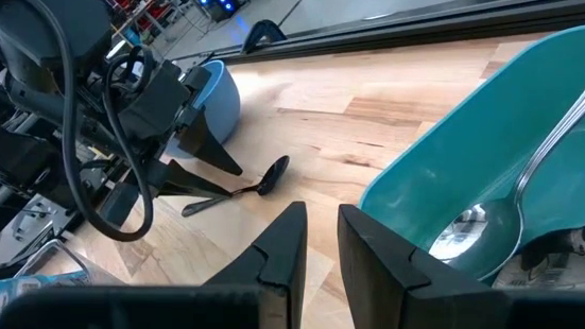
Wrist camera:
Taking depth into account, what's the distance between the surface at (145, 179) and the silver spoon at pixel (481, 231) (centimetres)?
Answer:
Looks like 23.3 cm.
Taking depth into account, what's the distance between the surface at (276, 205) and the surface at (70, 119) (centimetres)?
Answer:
Looks like 17.6 cm.
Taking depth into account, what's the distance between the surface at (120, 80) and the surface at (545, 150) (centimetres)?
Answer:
Looks like 28.1 cm.
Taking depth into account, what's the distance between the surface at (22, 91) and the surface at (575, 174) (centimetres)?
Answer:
Looks like 38.9 cm.
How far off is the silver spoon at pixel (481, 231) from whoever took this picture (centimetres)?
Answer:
17.1 cm or so.
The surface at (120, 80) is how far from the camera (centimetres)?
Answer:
Roughly 26.7 cm.
